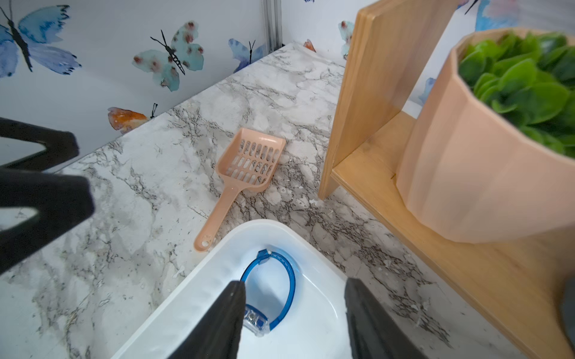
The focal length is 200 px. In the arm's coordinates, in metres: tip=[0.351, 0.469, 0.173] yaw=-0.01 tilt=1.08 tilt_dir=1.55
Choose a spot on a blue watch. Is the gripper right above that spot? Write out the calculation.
Blue watch: pixel (259, 324)
Spot straight below the gripper: (287, 313)
Gap right in the picture ≈ -0.026 m
Gap up in the picture ≈ -0.010 m
Picture right, in the arm's axes = (cos(yaw), sin(yaw)) = (cos(-0.01), sin(-0.01)) = (1.000, -0.010)
Picture up, in the arm's axes = (-sin(yaw), cos(yaw)) = (0.010, 1.000)
Move = gap right * picture right + gap up * picture up = -0.026 * (1.000, -0.010) + (-0.010) * (0.010, 1.000) = (-0.026, -0.010) m
Target = tip + move = (0.351, 0.469) + (-0.026, -0.010) = (0.325, 0.459) m
Distance to move = sqrt((-0.026)^2 + (-0.010)^2) = 0.028 m
Lined up (within 0.02 m)? 0.028 >= 0.02, so no
